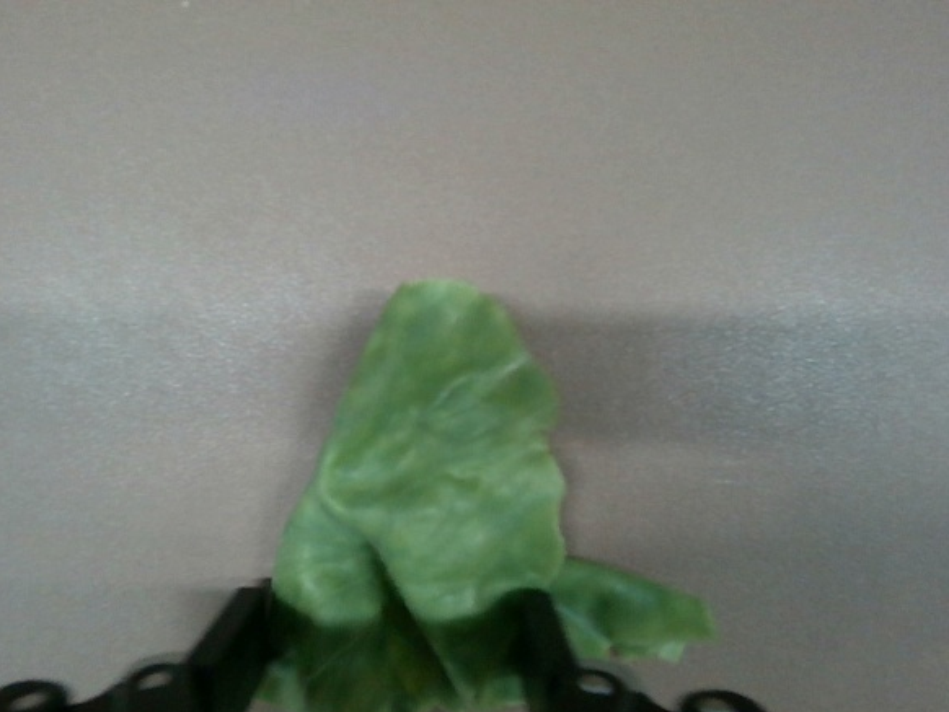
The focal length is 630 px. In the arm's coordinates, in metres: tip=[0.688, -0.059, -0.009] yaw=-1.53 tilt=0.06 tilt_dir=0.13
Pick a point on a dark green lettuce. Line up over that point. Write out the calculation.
Dark green lettuce: at (424, 517)
Spot straight below the gripper: (392, 636)
Error right in the picture ~ 0.011 m
Error up in the picture ~ 0.039 m
Picture right, in the arm's axes = (cos(yaw), sin(yaw)) = (cos(-1.53), sin(-1.53)) = (0.041, -0.999)
Picture up, in the arm's axes = (-sin(yaw), cos(yaw)) = (0.999, 0.041)
Move = error right * picture right + error up * picture up = 0.011 * (0.041, -0.999) + 0.039 * (0.999, 0.041) = (0.039, -0.009) m
Goal = tip + move = (0.688, -0.059) + (0.039, -0.009) = (0.727, -0.068) m
Length of the move = sqrt(0.039**2 + (-0.009)**2) = 0.040 m
Lined up before moving (within 0.02 m)? 0.040 >= 0.02, so no
